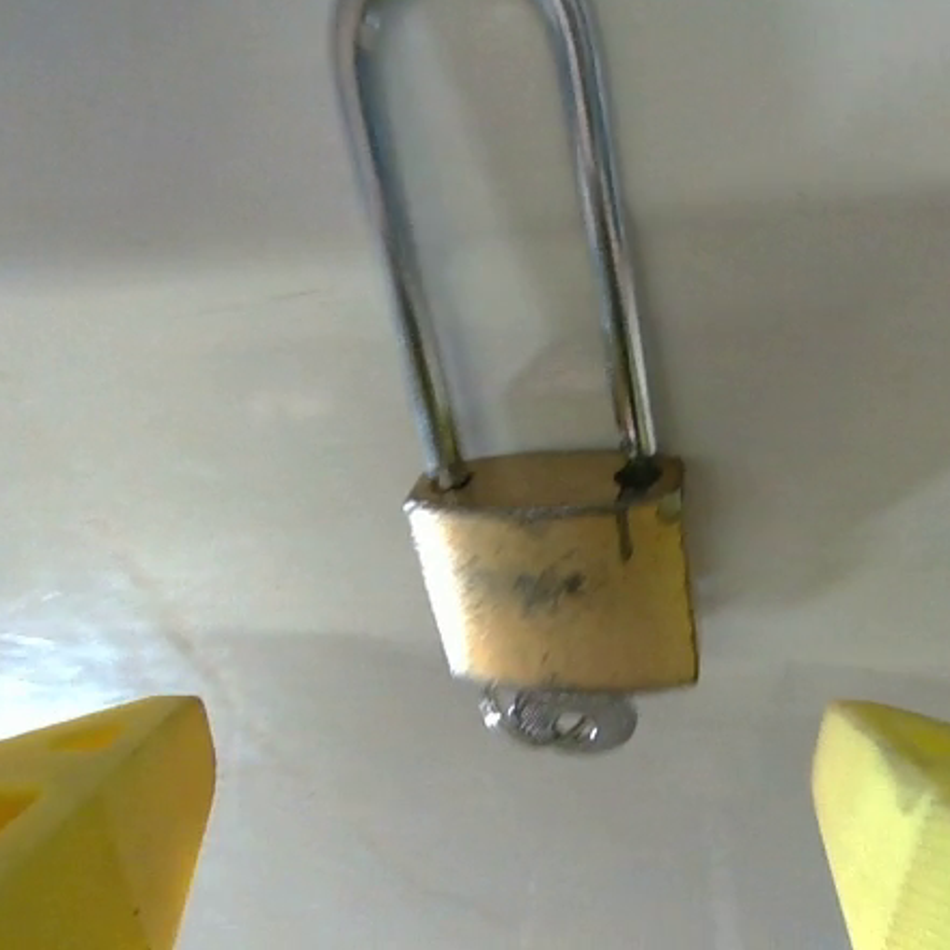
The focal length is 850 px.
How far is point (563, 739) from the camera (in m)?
0.11
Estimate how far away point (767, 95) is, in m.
0.07
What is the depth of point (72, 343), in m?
0.11
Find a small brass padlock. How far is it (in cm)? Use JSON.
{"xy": [548, 550], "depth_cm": 9.0}
